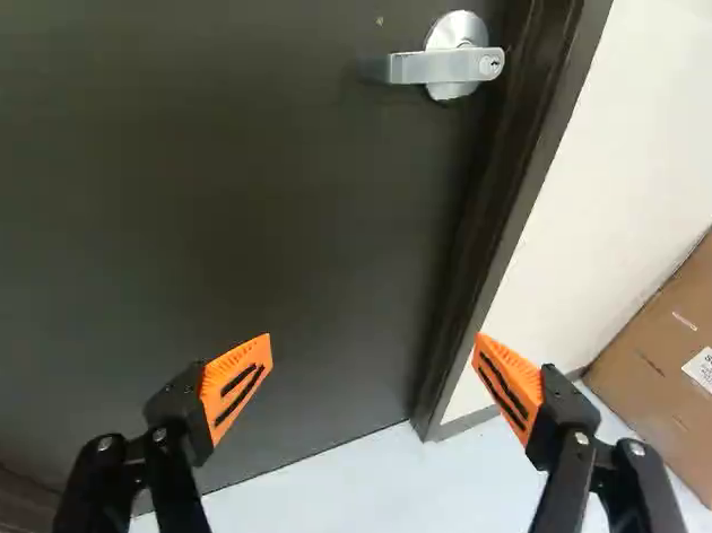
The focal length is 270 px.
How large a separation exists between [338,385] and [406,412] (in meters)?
0.373

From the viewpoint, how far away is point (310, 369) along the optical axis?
583 mm

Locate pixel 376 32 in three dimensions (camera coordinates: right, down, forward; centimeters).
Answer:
(2.2, -24.1, 28.6)

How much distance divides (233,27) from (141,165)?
163 mm

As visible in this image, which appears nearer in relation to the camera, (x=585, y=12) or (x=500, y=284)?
(x=585, y=12)

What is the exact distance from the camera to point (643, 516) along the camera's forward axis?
71 mm

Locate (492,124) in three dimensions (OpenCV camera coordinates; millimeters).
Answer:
(181, -189, 360)

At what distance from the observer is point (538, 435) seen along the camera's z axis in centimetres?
10.9

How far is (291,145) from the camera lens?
12.63 inches

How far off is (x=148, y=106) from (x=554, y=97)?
41.6 cm

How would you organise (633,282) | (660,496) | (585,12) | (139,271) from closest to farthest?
(660,496), (585,12), (139,271), (633,282)

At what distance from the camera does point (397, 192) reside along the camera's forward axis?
0.396 m

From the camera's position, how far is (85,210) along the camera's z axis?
0.985ft

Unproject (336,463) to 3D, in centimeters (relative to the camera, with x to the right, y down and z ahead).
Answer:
(-6.3, 61.9, 81.6)

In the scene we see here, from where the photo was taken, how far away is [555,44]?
27.5 centimetres

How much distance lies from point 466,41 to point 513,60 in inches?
2.62

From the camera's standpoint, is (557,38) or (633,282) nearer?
(557,38)

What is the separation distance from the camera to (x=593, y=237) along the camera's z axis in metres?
0.495

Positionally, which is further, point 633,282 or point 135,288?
point 633,282

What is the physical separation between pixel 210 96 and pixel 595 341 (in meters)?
1.190

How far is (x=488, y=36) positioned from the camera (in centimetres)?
31.4

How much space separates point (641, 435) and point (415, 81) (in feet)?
4.501

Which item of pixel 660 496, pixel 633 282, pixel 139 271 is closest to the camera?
pixel 660 496
